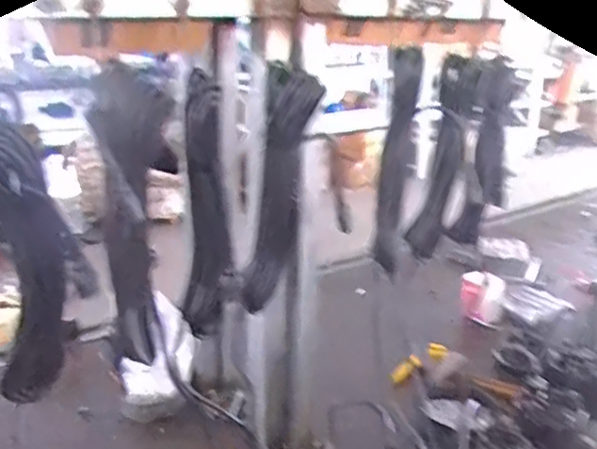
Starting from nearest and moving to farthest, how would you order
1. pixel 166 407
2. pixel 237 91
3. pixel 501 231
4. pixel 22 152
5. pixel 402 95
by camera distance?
pixel 22 152
pixel 402 95
pixel 237 91
pixel 166 407
pixel 501 231

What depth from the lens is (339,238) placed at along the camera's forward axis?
0.947 metres

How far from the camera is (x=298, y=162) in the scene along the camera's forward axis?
0.838 metres

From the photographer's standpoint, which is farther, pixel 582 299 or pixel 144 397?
pixel 582 299

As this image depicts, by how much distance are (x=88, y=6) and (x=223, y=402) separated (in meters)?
0.780

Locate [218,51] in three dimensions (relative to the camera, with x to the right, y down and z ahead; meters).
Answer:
(-0.122, -0.266, 0.951)

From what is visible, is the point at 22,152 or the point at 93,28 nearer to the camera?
the point at 22,152

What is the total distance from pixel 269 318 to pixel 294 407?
0.677ft

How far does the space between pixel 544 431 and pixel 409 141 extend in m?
0.441

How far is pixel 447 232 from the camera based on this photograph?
42.52 inches

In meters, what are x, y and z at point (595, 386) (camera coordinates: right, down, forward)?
(0.425, 0.231, 0.886)

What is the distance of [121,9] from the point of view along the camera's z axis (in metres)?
0.722

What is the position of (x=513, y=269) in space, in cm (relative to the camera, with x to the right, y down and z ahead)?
(59.4, 12.4, 170.9)

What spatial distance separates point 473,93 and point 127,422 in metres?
0.850

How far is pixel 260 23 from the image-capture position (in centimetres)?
79.8

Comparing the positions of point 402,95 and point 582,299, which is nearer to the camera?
point 402,95

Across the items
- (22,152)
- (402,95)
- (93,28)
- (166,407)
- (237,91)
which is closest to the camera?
(22,152)

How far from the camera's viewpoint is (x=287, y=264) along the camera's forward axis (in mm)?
908

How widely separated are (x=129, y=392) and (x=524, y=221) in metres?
1.412

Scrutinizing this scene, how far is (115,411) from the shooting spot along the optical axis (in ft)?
3.885

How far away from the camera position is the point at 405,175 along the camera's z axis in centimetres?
95.3

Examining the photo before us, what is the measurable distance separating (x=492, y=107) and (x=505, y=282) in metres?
0.620

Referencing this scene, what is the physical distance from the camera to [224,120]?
3.360ft
